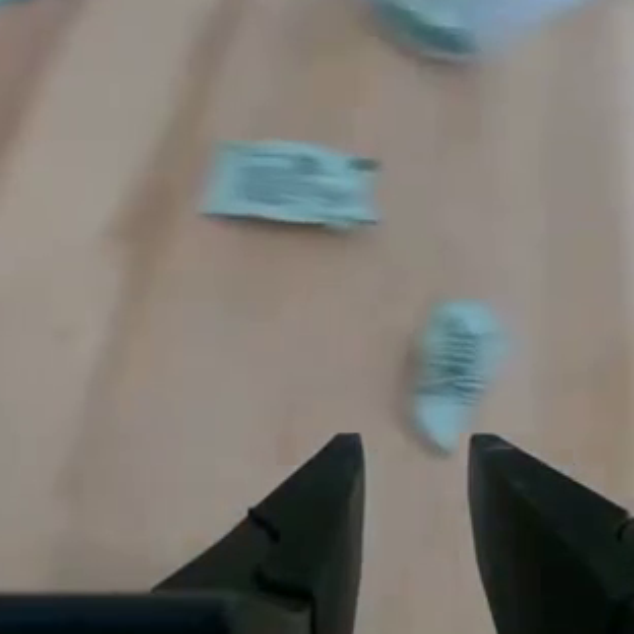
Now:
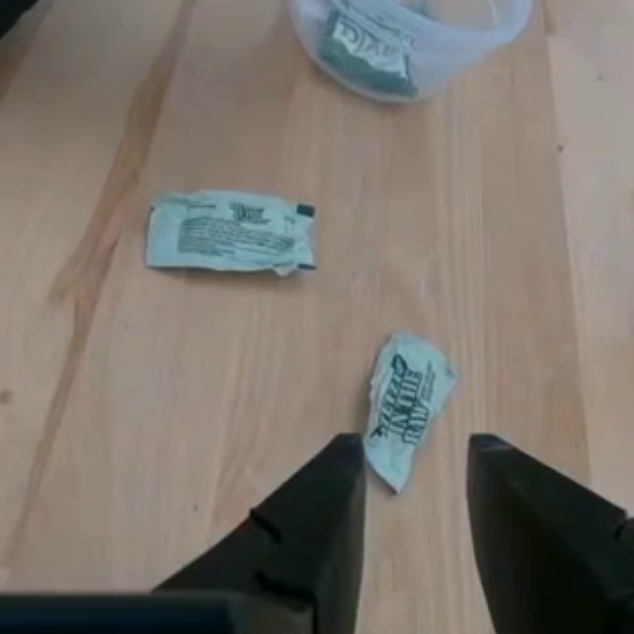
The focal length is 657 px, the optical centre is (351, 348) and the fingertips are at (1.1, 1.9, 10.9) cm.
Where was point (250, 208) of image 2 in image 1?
[311, 160]
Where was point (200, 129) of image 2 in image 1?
[260, 77]
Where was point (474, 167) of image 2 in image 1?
[533, 130]
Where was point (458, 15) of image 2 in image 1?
out of view
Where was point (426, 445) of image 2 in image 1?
[475, 408]
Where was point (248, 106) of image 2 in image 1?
[308, 58]
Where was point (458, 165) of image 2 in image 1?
[516, 127]
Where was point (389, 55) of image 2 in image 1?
[447, 8]
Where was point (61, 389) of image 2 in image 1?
[119, 332]
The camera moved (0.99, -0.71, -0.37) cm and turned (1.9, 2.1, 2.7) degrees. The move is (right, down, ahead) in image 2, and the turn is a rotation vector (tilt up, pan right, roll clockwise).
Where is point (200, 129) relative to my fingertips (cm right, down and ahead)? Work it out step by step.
Match in image 1: (260, 77)
Lens distortion: small
With the camera's turn undone = (260, 77) rotated by (-1.9, -2.1, -2.7) degrees = (225, 106)
Shift in x = 225 − 200 = 25 px
Pixels from centre = 225 − 351 = -126 px
Depth = (focal length × move right − pixels from centre × move ahead) / shift = (657 × 0.99 − (-126) × (-0.37)) / 25 = (650.43 − 46.62) / 25 = 603.81 / 25 = 24.2 cm
Right of the camera = (x − centre x) × depth / focal length = (200 − 351) × 24.2 / 657 = -5.6 cm
Down from the camera = (y − centre y) × depth / focal length = (129 − 348) × 24.2 / 657 = -8.1 cm
Offset = (right, down, depth) − fingertips = (-5.6, -8.1, 24.2) − (1.1, 1.9, 10.9) = (-6.7, -10.0, 13.3) cm
Between the fingers? no
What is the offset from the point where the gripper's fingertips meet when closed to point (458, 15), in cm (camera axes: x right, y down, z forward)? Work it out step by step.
Match in image 1: out of view, so can't triangulate
Depth by eye ≈ 29.1 cm
Right of the camera ≈ 4.8 cm
Down from the camera ≈ -14.9 cm
Offset = (right, down, depth) − fingertips = (4.8, -14.9, 29.1) − (1.1, 1.9, 10.9) = (3.7, -16.8, 18.2) cm
Between the fingers? no
